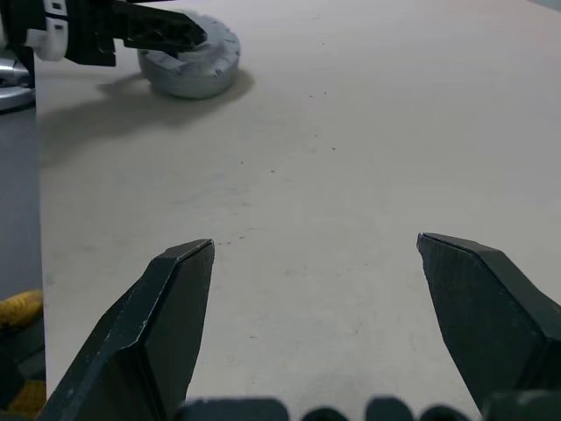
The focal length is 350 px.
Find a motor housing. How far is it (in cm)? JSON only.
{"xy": [190, 63], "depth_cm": 28.9}
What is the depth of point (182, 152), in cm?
26.0
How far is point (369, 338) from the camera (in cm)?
16.8
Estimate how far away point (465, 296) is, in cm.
7.8
